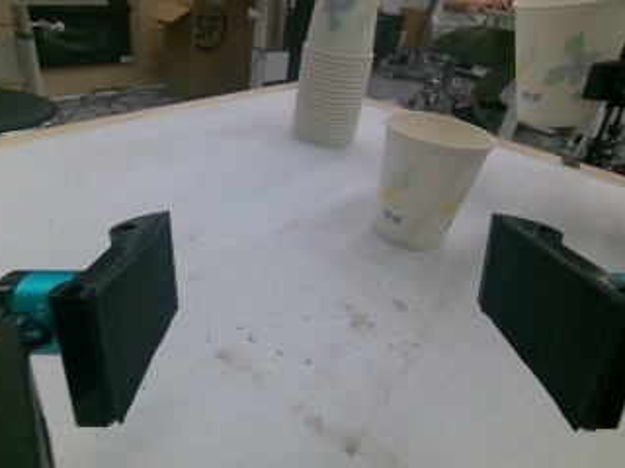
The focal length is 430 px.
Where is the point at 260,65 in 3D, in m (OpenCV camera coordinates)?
(-0.286, -0.921, 2.297)

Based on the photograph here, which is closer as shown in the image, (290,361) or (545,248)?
(545,248)

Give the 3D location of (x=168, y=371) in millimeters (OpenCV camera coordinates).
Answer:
(-65, 62, 186)

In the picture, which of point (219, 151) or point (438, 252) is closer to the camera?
point (438, 252)

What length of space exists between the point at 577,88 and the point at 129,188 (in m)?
0.327

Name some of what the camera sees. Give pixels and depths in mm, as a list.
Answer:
- standing cup (430, 176): 271 mm

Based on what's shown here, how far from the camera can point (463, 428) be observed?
187 mm

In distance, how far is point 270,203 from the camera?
0.332 metres

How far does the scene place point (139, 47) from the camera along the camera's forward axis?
2.538 m

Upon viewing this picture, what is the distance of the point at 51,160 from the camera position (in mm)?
337

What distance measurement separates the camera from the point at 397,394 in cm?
19.7

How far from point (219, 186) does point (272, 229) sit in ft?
0.240

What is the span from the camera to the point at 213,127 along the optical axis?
1.493ft

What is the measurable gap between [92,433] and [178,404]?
3.3 cm

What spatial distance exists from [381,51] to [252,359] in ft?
12.388

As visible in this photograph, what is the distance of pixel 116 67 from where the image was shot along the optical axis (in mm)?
2477

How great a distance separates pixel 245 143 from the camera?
42.8 cm
